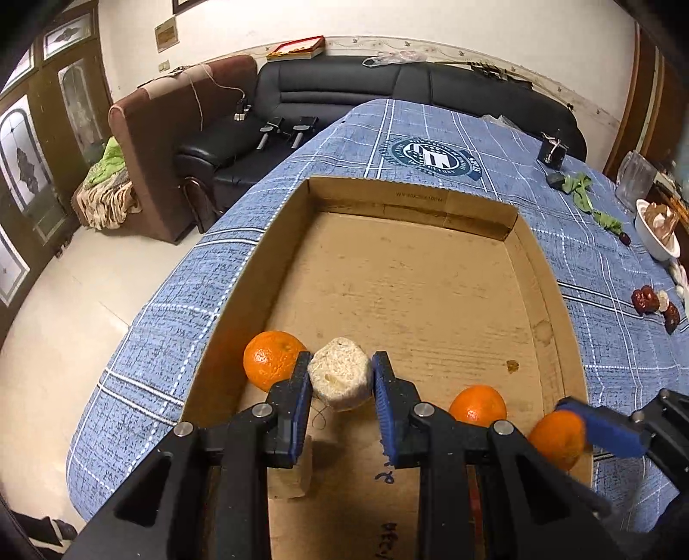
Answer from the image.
Question: Does the cardboard box @ (413, 202) have to move farther from or closer to the camera to get to the orange @ (273, 358)?
Answer: closer

Question: Moving the cardboard box @ (413, 202) horizontally to reach the orange @ (273, 358): right or left?
Answer: left

Question: With respect to the image's vertical axis, is the pale beige chunk displaced down or up from the cardboard box @ (413, 202)?
Answer: down

